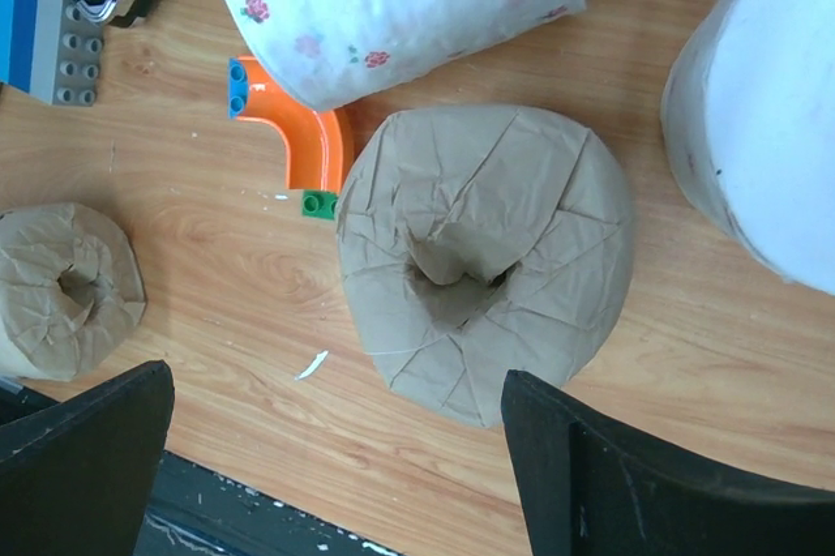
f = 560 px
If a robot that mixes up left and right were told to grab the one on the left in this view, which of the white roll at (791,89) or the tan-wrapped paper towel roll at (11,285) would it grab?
the white roll

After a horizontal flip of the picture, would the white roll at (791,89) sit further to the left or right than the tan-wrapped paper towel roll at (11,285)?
left

